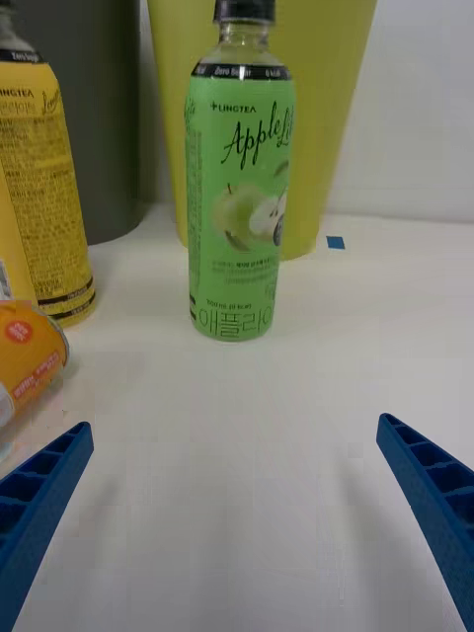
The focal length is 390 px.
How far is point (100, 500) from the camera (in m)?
0.174
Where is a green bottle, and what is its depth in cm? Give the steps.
Location: (239, 188)
Opposite edges: (186, 170), (289, 170)
Apparent span = 289 - 186 = 103 px
Actual span: about 6.0 cm
Distance from the camera = focal length * actual span / apparent span = 390 * 6.0 / 103 = 22.7 cm
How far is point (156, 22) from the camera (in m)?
0.305
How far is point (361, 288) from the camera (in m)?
0.354
